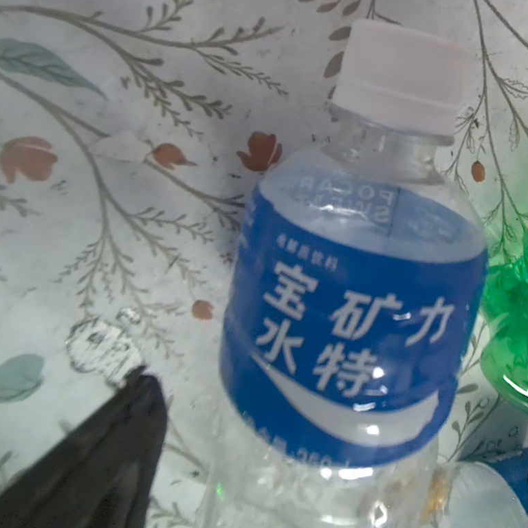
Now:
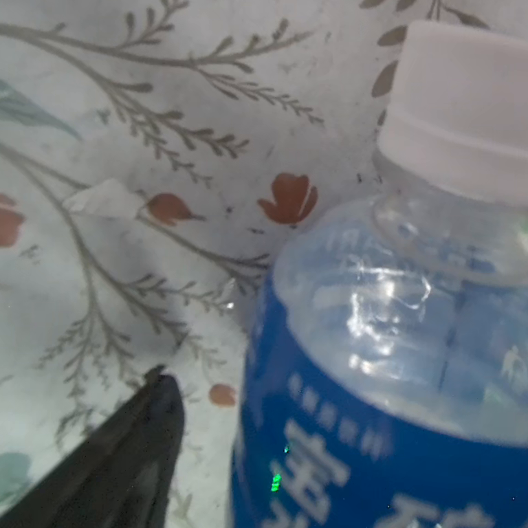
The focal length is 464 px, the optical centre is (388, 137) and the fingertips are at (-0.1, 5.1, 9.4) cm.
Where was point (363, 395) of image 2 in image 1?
[326, 237]
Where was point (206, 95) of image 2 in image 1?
[202, 70]
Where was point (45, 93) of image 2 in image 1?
[82, 62]
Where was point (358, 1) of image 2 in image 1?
[315, 7]
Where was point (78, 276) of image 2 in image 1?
[96, 206]
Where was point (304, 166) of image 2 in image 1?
[273, 127]
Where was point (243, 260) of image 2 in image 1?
[223, 199]
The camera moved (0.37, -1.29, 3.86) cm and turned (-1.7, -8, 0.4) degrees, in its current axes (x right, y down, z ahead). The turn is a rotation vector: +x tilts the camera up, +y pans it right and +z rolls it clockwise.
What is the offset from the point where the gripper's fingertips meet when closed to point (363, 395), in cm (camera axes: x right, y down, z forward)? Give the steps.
In image 1: (326, 237)
Lens distortion: small
Corrected for the turn = (326, 237) rotated by (1.7, 8, -0.4) degrees = (392, 222)
Parallax in y = 222 - 395 = -173 px
Pixels from centre = 222 - 137 = 85 px
Depth = (focal length × move down - pixels from centre × move ahead) / parallax = (464 × (-1.29) - 85 × 3.86) / (-173) = (-598.56 - 328.1) / (-173) = -926.66 / (-173) = 5.4 cm
Right of the camera ≈ -0.3 cm
Down from the camera ≈ 2.8 cm
Offset = (right, down, depth) - fingertips = (-0.3, 2.8, 5.4) - (-0.1, 5.1, 9.4) = (-0.2, -2.3, -4.0) cm
Between the fingers? no
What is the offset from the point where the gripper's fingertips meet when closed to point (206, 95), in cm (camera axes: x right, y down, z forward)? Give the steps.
In image 1: (202, 70)
Lens distortion: small
Corrected for the turn = (202, 70) rotated by (1.7, 8, -0.4) degrees = (273, 60)
Parallax in x = 273 - 206 = 67 px
Pixels from centre = 273 - 388 = -115 px
Depth = (focal length × move right - pixels from centre × move ahead) / parallax = (464 × 0.37 - (-115) × 3.86) / 67 = (171.68 - (-443.9)) / 67 = 615.58 / 67 = 9.2 cm
Right of the camera = (x - centre x) × depth / focal length = (206 - 388) × 9.2 / 464 = -3.6 cm
Down from the camera = (y - centre y) × depth / focal length = (95 - 137) × 9.2 / 464 = -0.8 cm
Offset = (right, down, depth) - fingertips = (-3.6, -0.8, 9.2) - (-0.1, 5.1, 9.4) = (-3.5, -5.9, -0.2) cm
Between the fingers? no
